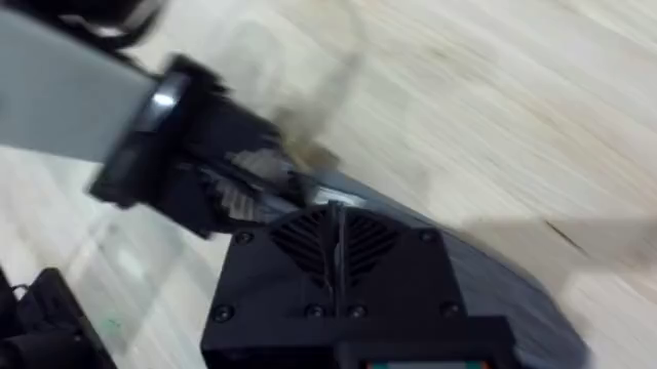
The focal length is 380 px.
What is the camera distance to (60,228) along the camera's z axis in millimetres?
447

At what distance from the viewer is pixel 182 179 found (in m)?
0.240

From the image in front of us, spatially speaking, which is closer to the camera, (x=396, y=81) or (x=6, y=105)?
(x=6, y=105)

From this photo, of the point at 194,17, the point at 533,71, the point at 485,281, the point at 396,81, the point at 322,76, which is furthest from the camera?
the point at 194,17

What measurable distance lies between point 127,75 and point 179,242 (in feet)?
0.742

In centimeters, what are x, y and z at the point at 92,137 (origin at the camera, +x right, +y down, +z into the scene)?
(-12.9, -2.2, 20.2)

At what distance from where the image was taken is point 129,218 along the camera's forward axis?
0.411 metres

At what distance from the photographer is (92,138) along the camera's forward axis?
202 millimetres

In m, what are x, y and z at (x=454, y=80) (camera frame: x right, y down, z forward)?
(0.101, -0.083, 0.314)

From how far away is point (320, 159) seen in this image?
1.129 ft

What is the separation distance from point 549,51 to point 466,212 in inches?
5.57

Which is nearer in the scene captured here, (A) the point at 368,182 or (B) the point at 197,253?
(A) the point at 368,182

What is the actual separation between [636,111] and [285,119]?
0.915 feet

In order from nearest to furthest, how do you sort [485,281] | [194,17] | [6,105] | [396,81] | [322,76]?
[6,105] < [485,281] < [396,81] < [322,76] < [194,17]

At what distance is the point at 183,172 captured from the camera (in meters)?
0.239

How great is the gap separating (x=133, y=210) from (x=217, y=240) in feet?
0.378

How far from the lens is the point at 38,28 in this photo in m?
0.153

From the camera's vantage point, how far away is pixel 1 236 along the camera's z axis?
48.2 cm

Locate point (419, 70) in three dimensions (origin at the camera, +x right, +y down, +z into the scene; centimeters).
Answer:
(7.5, -9.5, 32.5)

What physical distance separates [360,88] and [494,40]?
11.7 centimetres

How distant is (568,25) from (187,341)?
43.3cm

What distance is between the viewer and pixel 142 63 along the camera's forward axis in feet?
1.451

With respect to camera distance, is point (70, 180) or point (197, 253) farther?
point (70, 180)
